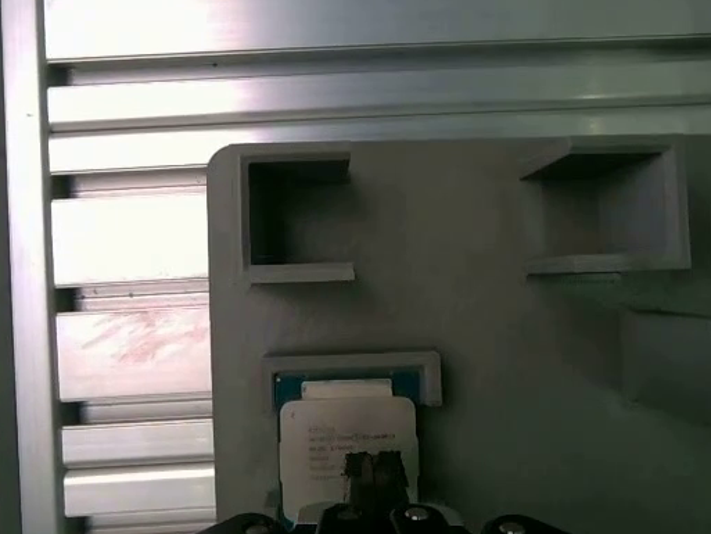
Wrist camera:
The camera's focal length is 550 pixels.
Tell me how far into the scene the surface at (189,483) sits, measured from the camera. (Unit: millimetres) Tell me briefly.
Roughly 190mm.
If I'm looking through this camera, how far away is the surface at (366,340) in millimetres? Answer in a sentence.
It's roughly 188mm from the lens.
How far does the cpu at (341,429) lie from the point of view of this shot in millimetres? Answer in a sentence.
The camera is 171mm from the cpu at (341,429).
